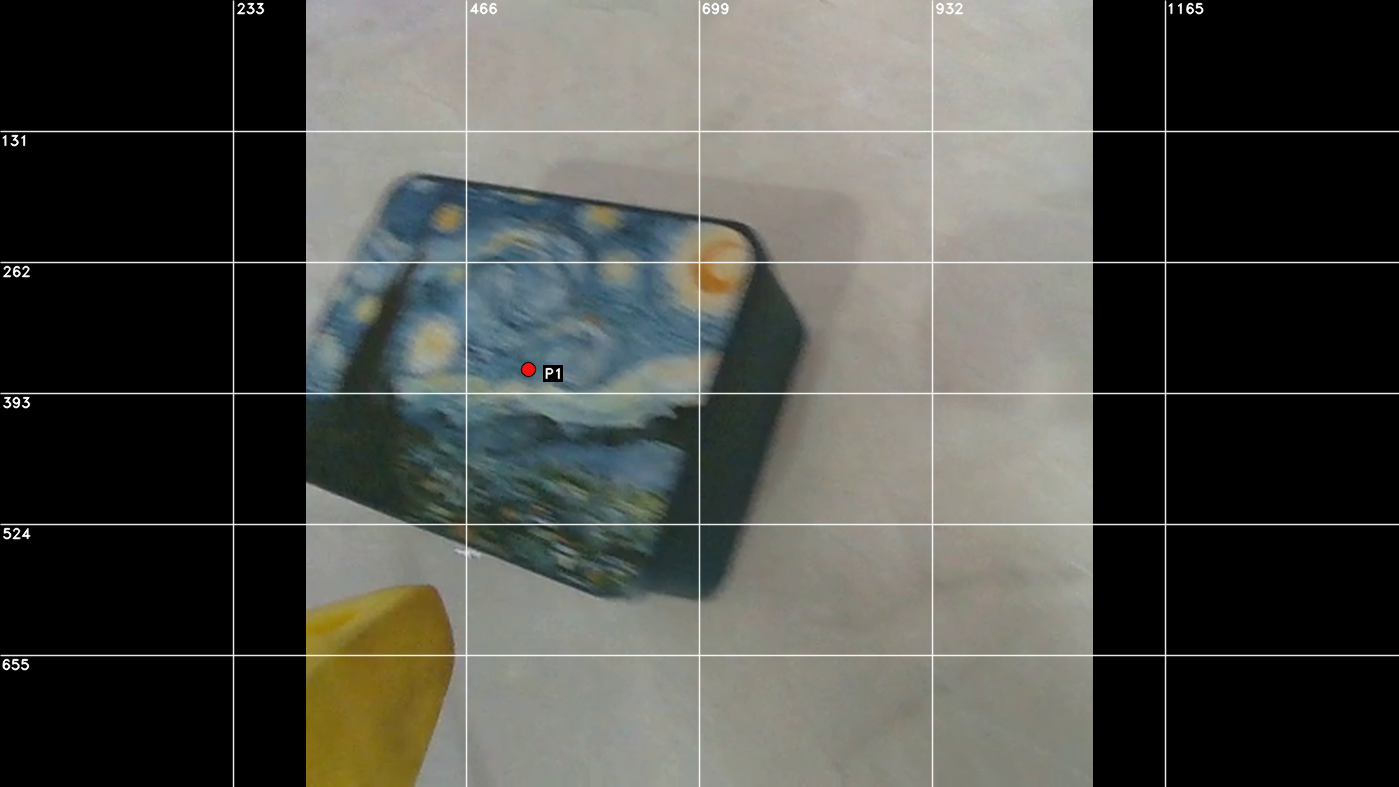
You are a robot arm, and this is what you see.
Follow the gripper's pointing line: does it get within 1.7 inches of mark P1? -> Nope
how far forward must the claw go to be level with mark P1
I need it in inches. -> 5.9 inches
